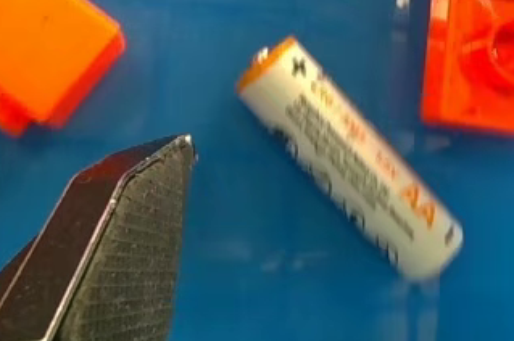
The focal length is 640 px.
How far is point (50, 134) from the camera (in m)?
0.118
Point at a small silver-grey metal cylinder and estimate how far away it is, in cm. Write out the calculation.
Pixel: (352, 156)
Opposite edges: (256, 55), (446, 267)
Span in pixels = sqrt((446 - 256)^2 + (267 - 55)^2) = 285 px
Actual span: about 5.4 cm
Depth = focal length * actual span / span in pixels = 640 * 5.4 / 285 = 12.1 cm
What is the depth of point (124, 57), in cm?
12.4
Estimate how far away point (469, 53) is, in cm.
12.7
